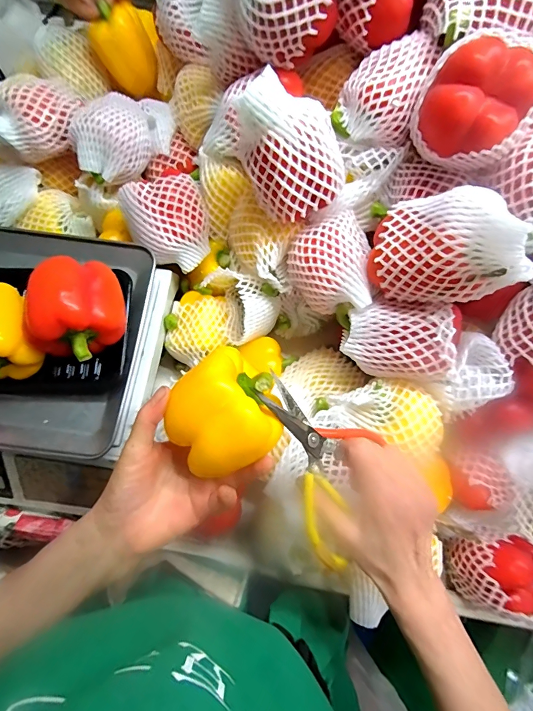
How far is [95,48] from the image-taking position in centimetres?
50.8

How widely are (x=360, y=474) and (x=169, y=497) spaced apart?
0.15m

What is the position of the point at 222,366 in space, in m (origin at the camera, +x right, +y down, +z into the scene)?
(-0.033, 0.008, 0.280)

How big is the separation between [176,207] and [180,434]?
0.27 meters

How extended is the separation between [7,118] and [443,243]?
50.9 centimetres

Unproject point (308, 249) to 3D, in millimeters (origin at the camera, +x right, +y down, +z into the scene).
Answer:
(44, -110, 390)

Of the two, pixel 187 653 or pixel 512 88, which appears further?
pixel 512 88

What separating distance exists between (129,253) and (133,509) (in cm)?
28.4

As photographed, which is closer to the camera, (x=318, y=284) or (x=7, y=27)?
(x=318, y=284)

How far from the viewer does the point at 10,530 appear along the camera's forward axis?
43.0cm

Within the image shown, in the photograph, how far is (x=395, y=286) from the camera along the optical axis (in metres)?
0.35

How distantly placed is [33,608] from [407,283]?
389 millimetres

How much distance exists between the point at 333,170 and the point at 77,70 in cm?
42.5

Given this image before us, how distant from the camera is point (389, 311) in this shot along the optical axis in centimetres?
36.8

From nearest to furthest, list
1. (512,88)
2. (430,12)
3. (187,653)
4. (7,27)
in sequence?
(187,653), (512,88), (430,12), (7,27)

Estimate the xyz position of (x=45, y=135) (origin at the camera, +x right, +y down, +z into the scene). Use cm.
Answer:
(-26.5, -26.4, 45.1)

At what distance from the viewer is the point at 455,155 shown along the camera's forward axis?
1.086ft

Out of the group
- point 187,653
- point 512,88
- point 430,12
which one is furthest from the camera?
point 430,12

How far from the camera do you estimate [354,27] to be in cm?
37.1

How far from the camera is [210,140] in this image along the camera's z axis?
433 mm

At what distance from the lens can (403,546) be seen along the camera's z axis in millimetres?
289

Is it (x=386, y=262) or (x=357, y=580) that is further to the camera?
(x=357, y=580)

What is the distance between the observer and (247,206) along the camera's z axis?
421 millimetres
